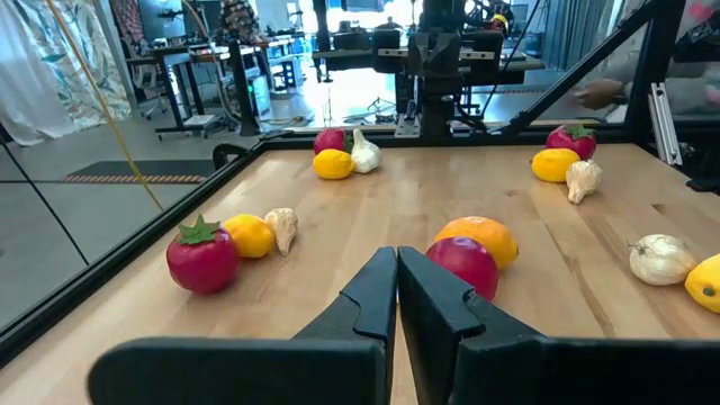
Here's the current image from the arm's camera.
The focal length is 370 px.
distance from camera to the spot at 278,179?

25.0 in.

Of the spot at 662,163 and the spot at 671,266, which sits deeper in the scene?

The spot at 662,163.

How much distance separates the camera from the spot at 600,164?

22.9 in.

